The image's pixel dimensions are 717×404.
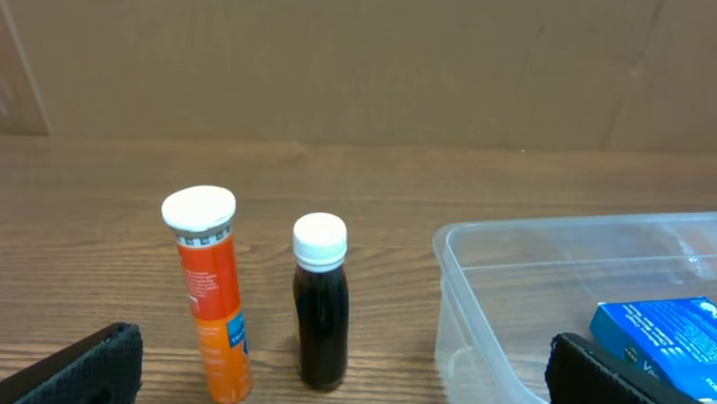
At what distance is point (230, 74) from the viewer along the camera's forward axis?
1.851 feet

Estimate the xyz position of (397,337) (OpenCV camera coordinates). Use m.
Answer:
(0.028, 0.099, 0.314)

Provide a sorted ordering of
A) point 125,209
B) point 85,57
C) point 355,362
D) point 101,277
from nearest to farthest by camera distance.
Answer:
point 355,362 → point 101,277 → point 125,209 → point 85,57

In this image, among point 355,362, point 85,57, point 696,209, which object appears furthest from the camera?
point 85,57

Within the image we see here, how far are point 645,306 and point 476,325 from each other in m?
0.179

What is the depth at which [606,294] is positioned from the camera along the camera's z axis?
0.311m

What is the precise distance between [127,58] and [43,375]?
23.29 inches

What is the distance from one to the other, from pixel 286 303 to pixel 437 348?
0.398ft

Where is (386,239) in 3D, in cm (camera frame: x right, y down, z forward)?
(2.6, 3.7, 41.9)

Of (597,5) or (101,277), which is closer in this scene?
(101,277)

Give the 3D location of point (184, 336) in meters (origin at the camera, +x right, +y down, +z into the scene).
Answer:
(-0.127, 0.098, 0.306)

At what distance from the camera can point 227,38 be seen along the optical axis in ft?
1.768

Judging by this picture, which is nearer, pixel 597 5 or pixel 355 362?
pixel 355 362

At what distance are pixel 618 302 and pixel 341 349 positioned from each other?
0.687ft

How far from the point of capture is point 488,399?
8.77 inches

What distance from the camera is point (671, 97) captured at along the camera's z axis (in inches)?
23.15

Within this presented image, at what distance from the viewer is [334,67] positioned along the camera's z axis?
22.08 inches

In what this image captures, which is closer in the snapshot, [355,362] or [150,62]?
[355,362]

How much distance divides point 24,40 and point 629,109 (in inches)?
32.36

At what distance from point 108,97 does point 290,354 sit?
0.486 m

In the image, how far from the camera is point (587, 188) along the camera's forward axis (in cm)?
52.7

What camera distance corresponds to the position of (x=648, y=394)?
0.068 meters

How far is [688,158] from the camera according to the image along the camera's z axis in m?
0.615
